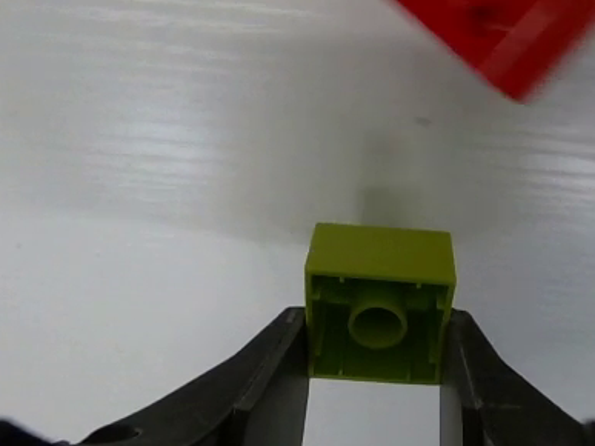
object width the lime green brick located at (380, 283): 3.2 centimeters.
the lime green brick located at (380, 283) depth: 13.7 centimeters.
